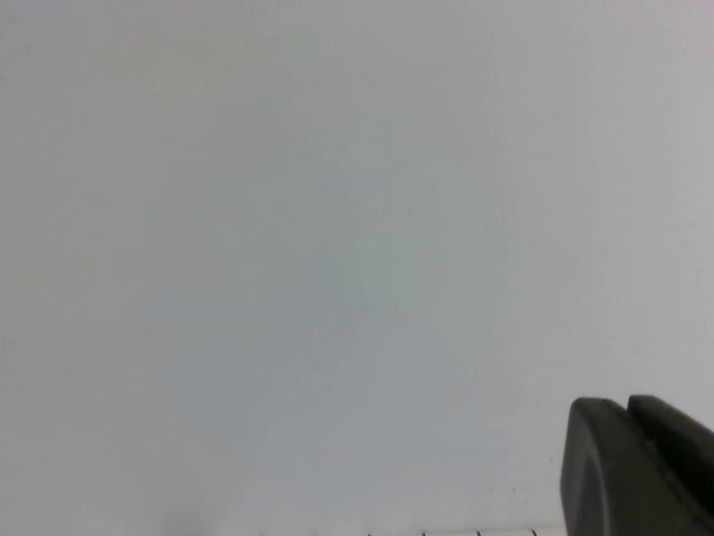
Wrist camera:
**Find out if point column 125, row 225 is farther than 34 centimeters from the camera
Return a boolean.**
true

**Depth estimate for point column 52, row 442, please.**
57.8 centimeters

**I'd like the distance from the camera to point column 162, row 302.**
54.8 centimeters

